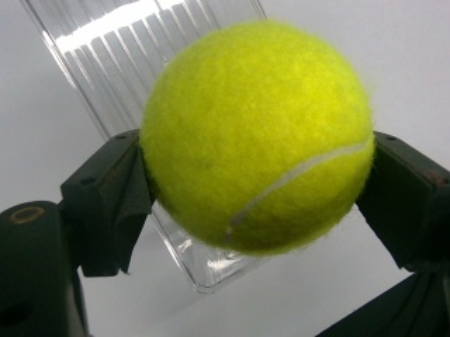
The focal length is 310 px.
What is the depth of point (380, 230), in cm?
9.4
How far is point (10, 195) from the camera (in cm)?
20.6
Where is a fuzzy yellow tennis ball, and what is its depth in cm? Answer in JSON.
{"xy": [256, 138], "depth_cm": 5.8}
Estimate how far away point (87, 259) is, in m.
0.08
